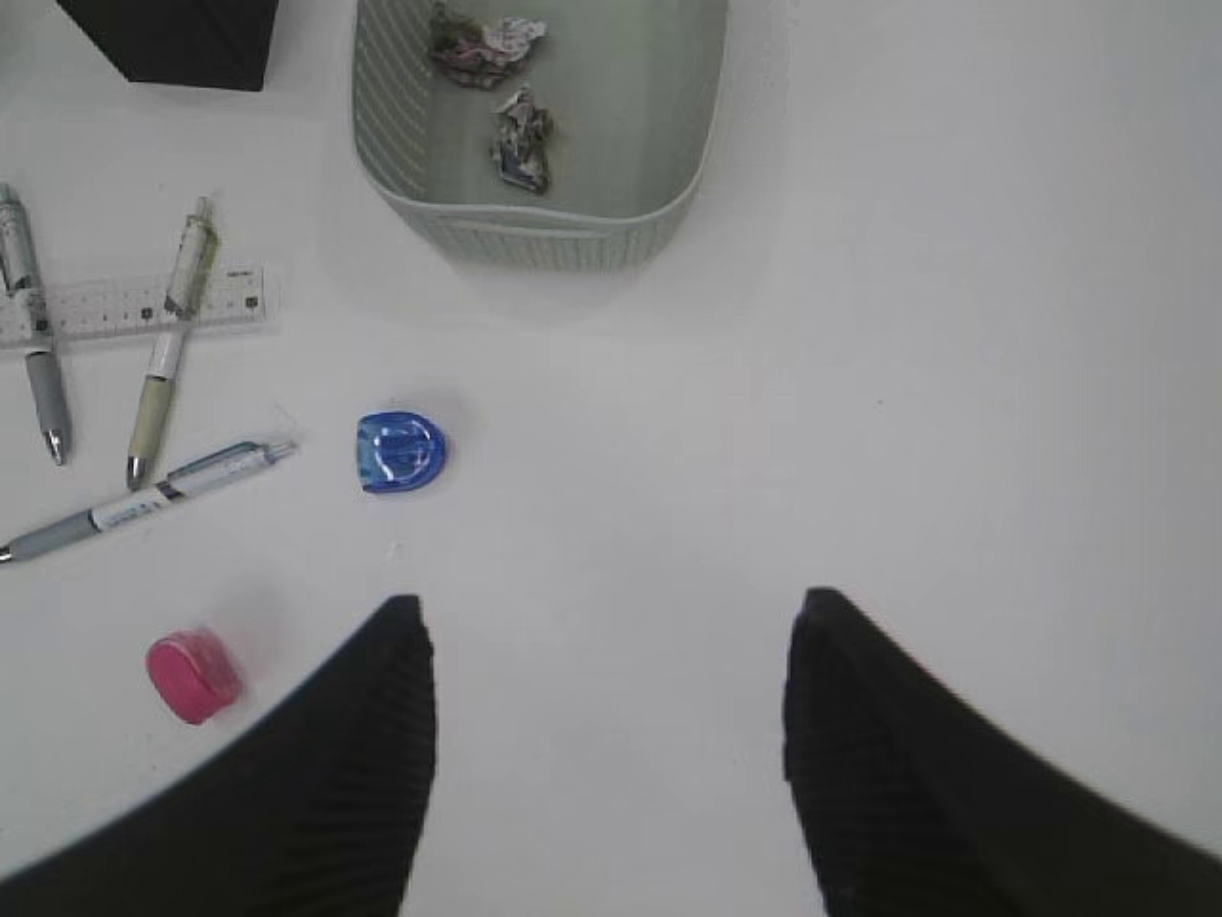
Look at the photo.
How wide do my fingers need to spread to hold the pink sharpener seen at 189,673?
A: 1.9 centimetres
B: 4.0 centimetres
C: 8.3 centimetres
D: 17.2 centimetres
B: 4.0 centimetres
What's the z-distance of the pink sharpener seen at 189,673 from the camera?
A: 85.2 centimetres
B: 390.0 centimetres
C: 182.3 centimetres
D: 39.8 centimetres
D: 39.8 centimetres
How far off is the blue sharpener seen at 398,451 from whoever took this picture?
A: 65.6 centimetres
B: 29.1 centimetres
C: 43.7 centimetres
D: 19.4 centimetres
C: 43.7 centimetres
